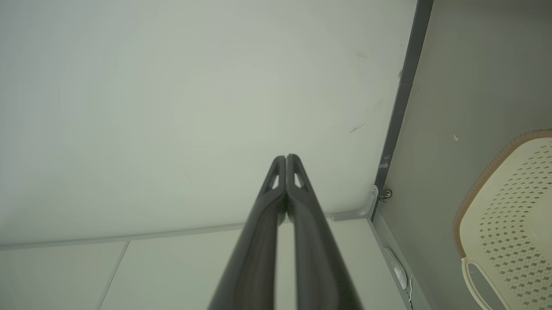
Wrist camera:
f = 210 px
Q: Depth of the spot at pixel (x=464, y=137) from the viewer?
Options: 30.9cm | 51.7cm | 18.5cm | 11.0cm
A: 51.7cm
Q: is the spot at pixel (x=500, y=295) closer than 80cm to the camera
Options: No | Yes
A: Yes
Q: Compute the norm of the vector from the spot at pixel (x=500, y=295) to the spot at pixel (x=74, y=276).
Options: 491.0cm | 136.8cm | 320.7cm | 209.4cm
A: 136.8cm
